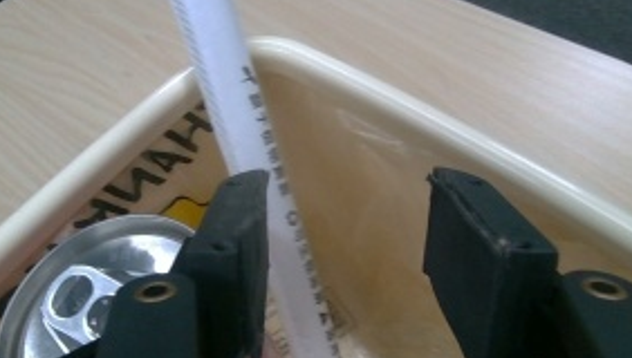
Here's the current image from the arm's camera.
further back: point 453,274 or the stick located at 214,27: The stick located at 214,27.
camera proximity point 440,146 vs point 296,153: Point 440,146.
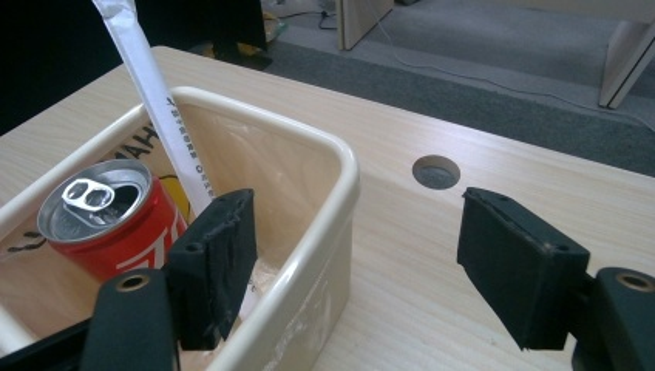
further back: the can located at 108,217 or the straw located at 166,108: The straw.
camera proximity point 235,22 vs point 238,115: Point 238,115.
